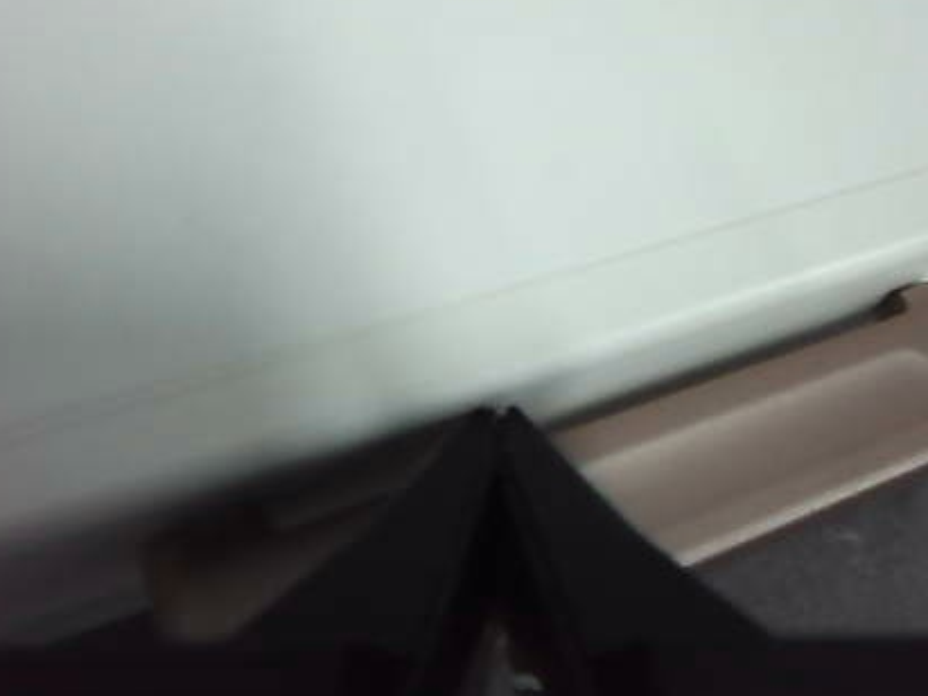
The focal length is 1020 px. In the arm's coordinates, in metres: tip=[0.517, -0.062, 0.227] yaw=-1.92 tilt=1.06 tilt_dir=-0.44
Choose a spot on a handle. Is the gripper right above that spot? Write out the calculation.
Handle: at (818, 441)
Going straight down, the gripper lands at: (504, 482)
Error right in the image ≈ 0.047 m
Error up in the image ≈ 0.016 m
Image right, in the arm's axes = (cos(yaw), sin(yaw)) = (cos(-1.92), sin(-1.92)) = (-0.342, -0.940)
Image up, in the arm's axes = (-sin(yaw), cos(yaw)) = (0.940, -0.342)
Move = error right × image right + error up × image up = 0.047 × (-0.342, -0.940) + 0.016 × (0.940, -0.342) = (-0.001, -0.050) m
Target = tip + move = (0.517, -0.062) + (-0.001, -0.050) = (0.516, -0.112) m
Distance to move = √((-0.001)² + (-0.050)²) = 0.050 m
Lined up (within 0.02 m)? 0.050 ≥ 0.02, so no
